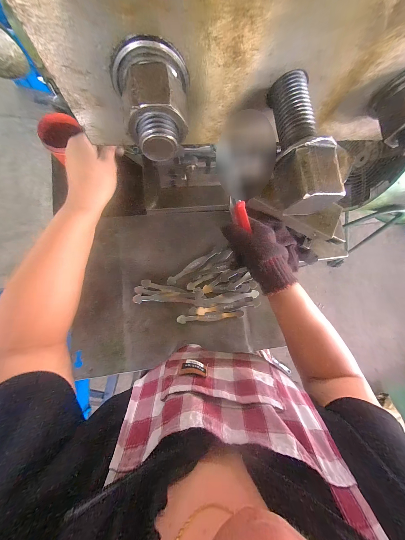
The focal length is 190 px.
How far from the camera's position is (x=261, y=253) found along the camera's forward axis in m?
0.287

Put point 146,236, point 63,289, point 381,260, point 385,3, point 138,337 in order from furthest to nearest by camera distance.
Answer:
point 381,260, point 146,236, point 138,337, point 63,289, point 385,3

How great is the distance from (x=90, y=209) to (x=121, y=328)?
23.9 centimetres

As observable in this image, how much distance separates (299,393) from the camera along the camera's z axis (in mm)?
256

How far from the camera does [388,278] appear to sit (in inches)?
57.77

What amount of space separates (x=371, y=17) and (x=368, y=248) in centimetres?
159.5

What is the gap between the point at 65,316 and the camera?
26.6cm

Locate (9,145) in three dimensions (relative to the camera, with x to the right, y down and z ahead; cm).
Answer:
(-128.3, -83.0, 125.9)

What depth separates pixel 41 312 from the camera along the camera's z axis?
0.232 m

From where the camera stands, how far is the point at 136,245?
43.5 centimetres

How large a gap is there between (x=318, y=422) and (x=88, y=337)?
0.388m

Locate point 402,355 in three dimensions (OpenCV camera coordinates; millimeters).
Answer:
(1365, 587, 1296)

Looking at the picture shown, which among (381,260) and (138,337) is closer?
(138,337)

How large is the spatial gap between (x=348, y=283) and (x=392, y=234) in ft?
1.626

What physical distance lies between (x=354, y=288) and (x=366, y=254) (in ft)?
0.847

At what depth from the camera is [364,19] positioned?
102mm

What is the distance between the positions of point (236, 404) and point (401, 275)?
192.9 centimetres

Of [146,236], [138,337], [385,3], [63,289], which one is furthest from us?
[146,236]

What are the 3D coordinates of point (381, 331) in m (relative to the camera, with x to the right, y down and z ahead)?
(1.219, 0.419, 1.293)

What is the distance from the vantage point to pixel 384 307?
1.294 meters

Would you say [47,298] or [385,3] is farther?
[47,298]

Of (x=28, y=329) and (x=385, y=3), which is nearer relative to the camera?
(x=385, y=3)

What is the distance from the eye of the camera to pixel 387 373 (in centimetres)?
128.3
